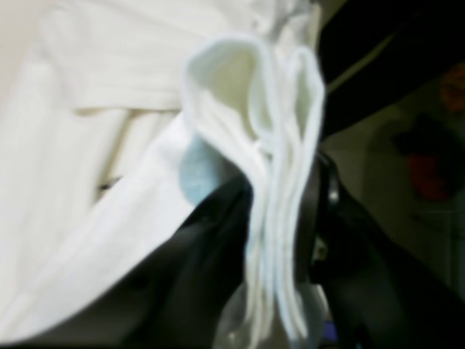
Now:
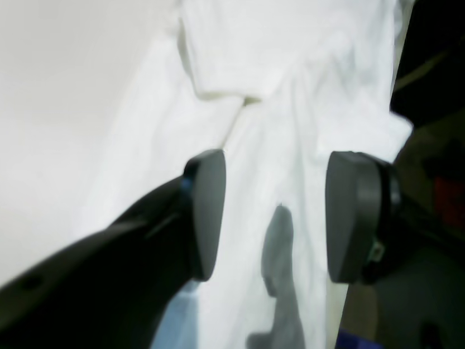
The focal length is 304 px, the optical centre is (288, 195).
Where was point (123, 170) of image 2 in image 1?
[3, 202]
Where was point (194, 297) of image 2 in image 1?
hidden
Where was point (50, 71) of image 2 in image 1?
out of view
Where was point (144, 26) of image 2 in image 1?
[13, 50]
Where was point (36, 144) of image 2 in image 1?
out of view
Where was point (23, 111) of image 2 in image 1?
out of view
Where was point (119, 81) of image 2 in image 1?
out of view
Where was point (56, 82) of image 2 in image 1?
out of view
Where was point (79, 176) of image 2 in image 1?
out of view
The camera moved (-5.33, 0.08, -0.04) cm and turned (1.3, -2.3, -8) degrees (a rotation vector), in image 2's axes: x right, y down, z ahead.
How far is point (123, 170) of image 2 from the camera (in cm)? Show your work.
Match in image 1: (3, 202)
Lens distortion: small
With the camera's turn undone = (3, 202) rotated by (-1.3, 2.3, 8) degrees = (27, 171)
Parallax in x = 27 - 123 = -96 px
Pixels from centre = 27 - 288 = -261 px
Depth = (focal length × move right - pixels from centre × move ahead) / parallax = (304 × (-5.33) - (-261) × (-0.04)) / (-96) = (-1620.32 - 10.44) / (-96) = -1630.76 / (-96) = 17.0 cm
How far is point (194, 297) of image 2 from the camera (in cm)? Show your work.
Match in image 1: hidden, so can't triangulate
Depth by eye ≈ 17.6 cm
